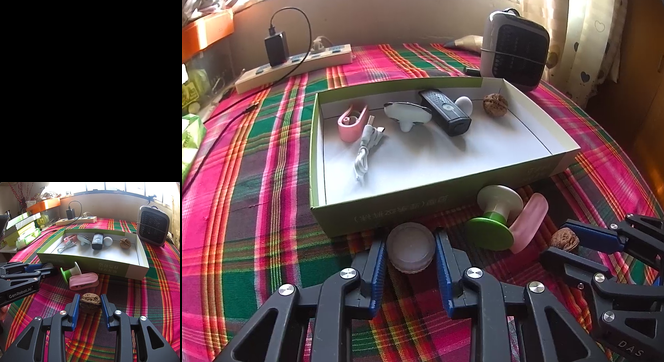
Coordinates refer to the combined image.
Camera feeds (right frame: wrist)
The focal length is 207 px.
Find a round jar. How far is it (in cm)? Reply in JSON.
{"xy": [411, 248], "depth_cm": 10.8}
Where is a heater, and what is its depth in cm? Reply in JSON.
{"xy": [513, 49], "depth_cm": 24.3}
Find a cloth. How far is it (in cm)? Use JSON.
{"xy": [242, 187], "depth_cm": 14.7}
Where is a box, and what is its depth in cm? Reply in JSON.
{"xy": [396, 210], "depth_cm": 12.2}
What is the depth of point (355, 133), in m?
0.180
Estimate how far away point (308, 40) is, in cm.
41.1
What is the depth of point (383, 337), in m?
0.091
